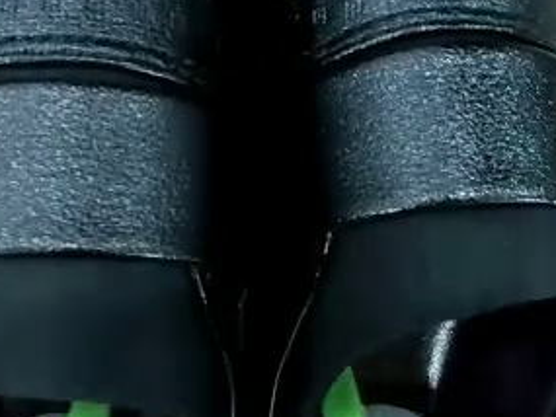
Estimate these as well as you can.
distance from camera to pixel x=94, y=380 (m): 0.083
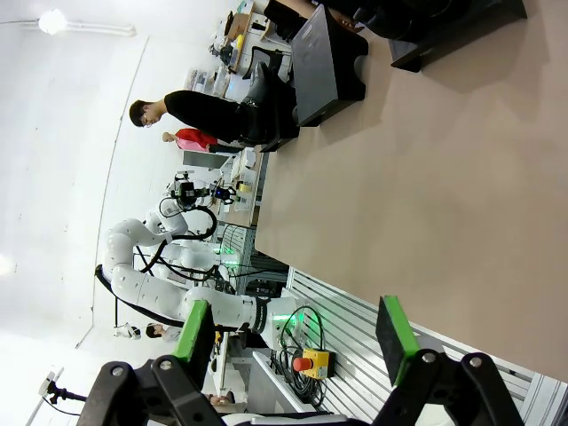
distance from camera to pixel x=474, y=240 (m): 0.326
